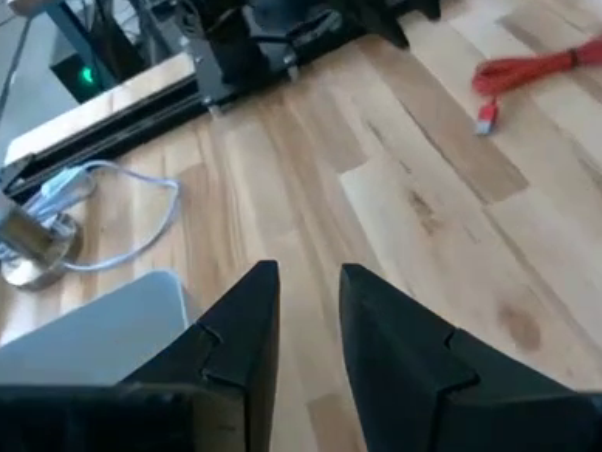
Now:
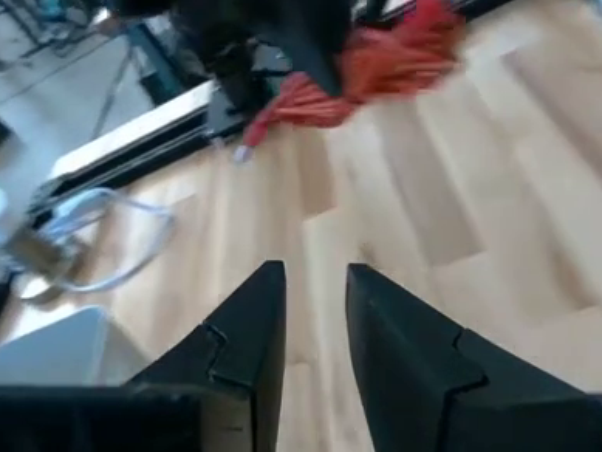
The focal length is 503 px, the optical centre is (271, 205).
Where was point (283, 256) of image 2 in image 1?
[325, 210]
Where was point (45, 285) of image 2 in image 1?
[40, 270]
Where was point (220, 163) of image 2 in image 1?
[222, 130]
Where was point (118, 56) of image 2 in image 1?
[10, 44]
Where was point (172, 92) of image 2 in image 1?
[98, 77]
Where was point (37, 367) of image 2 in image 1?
[83, 345]
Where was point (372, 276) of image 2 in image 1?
on the gripper
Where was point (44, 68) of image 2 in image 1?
out of view
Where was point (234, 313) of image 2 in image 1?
on the gripper
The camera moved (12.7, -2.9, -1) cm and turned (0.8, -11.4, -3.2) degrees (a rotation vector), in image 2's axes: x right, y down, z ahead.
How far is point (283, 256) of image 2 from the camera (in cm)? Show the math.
Match in image 1: (325, 210)
Lens distortion: small
Corrected for the turn = (325, 210) rotated by (-0.8, 11.4, 3.2) degrees = (429, 223)
Disparity in x = 429 - 283 = 146 px
Pixels from centre = 429 - 271 = 158 px
Depth = (focal length * move right - pixels from centre * move ahead) / disparity = (503 * 12.7 - 158 * (-1)) / 146 = (6388.1 - (-158)) / 146 = 6546.1 / 146 = 44.8 cm
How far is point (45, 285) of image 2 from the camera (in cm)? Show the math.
Match in image 1: (40, 270)
Lens distortion: small
Corrected for the turn = (40, 270) rotated by (-0.8, 11.4, 3.2) degrees = (149, 263)
Disparity in x = 149 - 45 = 104 px
Pixels from centre = 149 - 271 = -122 px
Depth = (focal length * move right - pixels from centre * move ahead) / disparity = (503 * 12.7 - (-122) * (-1)) / 104 = (6388.1 - 122) / 104 = 6266.1 / 104 = 60.3 cm
